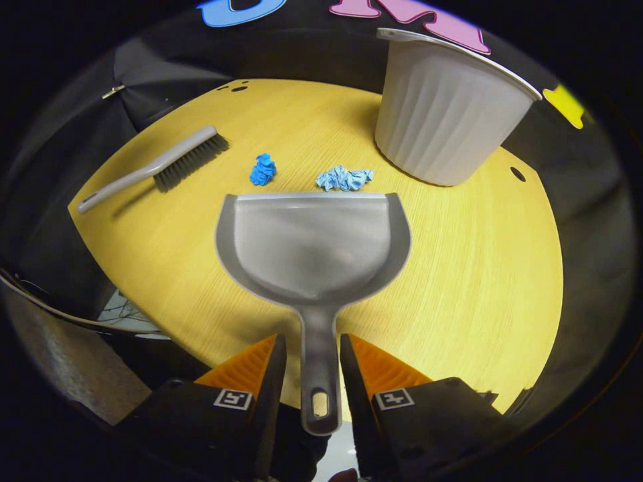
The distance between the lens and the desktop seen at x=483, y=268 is 23 cm.
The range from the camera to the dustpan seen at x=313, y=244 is 23 cm.
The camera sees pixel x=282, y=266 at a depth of 21 cm.
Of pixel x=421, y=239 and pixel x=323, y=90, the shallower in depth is pixel x=421, y=239.
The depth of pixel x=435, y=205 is 27 cm.
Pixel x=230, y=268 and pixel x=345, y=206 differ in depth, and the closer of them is pixel x=230, y=268.
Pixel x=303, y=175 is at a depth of 28 cm.
